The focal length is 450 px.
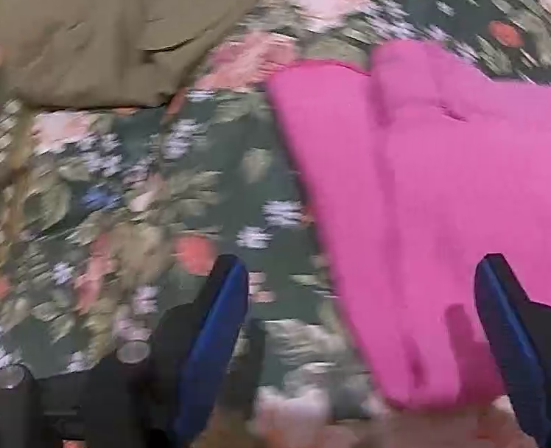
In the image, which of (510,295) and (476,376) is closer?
(510,295)

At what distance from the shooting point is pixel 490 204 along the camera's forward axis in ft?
0.52

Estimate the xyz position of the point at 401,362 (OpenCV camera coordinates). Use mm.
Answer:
(39, 47, 141)

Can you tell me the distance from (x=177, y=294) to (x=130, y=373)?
0.10 m

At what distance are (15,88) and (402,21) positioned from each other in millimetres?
304

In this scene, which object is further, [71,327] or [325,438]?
[71,327]

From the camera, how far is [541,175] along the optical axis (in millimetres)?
161

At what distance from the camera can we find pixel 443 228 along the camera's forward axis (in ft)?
0.52

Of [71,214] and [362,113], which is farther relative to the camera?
[71,214]

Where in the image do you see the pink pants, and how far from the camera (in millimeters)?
(513, 190), 159 millimeters

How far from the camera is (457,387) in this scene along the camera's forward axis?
0.13 metres

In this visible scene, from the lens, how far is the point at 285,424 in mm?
146

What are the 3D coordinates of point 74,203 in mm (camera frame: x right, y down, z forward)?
(-149, -10, 311)

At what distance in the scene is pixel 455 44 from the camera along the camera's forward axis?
258mm

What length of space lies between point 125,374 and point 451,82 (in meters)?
0.18

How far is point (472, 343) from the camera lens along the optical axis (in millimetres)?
133

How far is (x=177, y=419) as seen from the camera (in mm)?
73
